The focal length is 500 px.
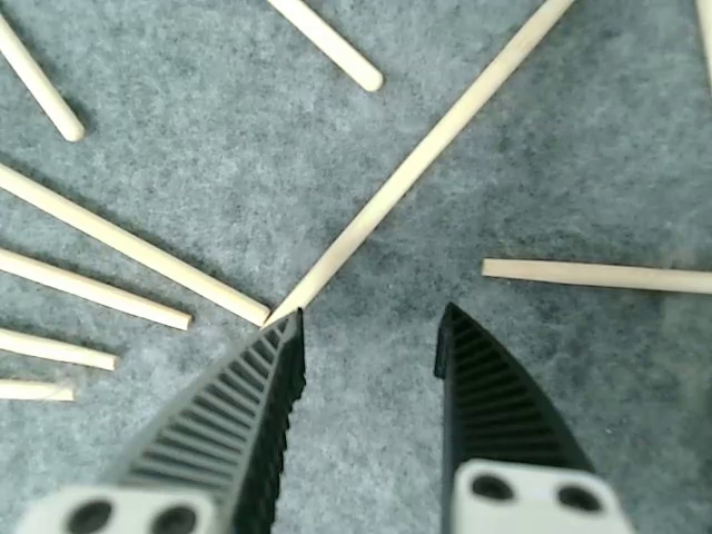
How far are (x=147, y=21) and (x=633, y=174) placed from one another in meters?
0.135

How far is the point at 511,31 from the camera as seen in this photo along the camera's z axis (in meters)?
0.130

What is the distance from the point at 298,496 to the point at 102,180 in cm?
10.8

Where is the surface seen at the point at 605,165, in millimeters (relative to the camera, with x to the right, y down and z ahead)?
(66, -27, 132)

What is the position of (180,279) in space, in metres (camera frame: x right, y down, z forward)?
(-0.049, 0.003, 0.141)

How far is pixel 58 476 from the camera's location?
155 millimetres

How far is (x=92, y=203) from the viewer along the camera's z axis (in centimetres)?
14.3

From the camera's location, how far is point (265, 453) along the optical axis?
0.290 ft

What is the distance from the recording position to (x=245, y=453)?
8.3cm

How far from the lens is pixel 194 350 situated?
0.482 feet

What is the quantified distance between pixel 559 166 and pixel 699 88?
0.039 metres

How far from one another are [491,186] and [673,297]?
57mm

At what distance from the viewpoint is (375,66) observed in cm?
13.3

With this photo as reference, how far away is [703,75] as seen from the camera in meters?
0.127

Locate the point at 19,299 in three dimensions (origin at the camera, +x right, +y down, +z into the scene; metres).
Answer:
(-0.099, 0.009, 0.148)

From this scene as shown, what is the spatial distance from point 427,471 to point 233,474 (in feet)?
0.274

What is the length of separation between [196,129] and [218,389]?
76mm

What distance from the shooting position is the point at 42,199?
5.49 inches
